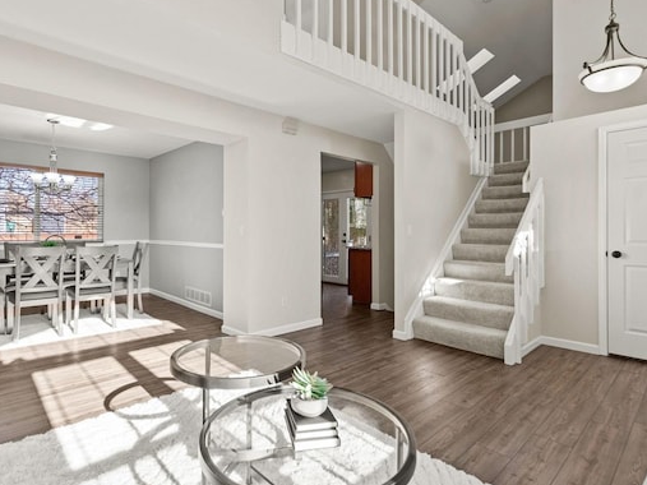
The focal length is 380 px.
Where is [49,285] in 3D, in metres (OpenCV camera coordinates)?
(-3.06, 0.48, 4.09)

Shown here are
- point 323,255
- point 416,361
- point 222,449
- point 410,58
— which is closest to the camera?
point 222,449

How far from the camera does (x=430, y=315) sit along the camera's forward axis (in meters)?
4.40

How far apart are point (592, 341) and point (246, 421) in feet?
12.6

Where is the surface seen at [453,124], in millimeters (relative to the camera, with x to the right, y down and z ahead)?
(1689, -1541, 5116)

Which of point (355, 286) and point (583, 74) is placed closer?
point (583, 74)

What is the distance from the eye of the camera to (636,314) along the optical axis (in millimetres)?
3689

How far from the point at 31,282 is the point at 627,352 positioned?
603 centimetres

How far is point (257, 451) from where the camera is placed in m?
1.41

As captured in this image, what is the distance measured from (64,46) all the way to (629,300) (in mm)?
5138

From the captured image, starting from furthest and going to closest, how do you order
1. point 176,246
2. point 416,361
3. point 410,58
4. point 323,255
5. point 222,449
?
1. point 323,255
2. point 176,246
3. point 410,58
4. point 416,361
5. point 222,449

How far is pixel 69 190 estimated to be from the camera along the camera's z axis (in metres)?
6.22

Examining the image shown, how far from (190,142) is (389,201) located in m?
3.24

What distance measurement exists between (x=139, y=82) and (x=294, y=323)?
294 cm

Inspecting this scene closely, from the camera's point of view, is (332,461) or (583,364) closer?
(332,461)

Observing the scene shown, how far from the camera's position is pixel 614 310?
12.5ft

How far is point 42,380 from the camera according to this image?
283 centimetres

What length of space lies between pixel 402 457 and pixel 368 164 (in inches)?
195

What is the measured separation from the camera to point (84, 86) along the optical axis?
2812 mm

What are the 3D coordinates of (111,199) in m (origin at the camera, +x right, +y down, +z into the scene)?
(-3.85, -0.77, 6.73)

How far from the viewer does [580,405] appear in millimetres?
2667

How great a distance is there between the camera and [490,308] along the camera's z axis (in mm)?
3951
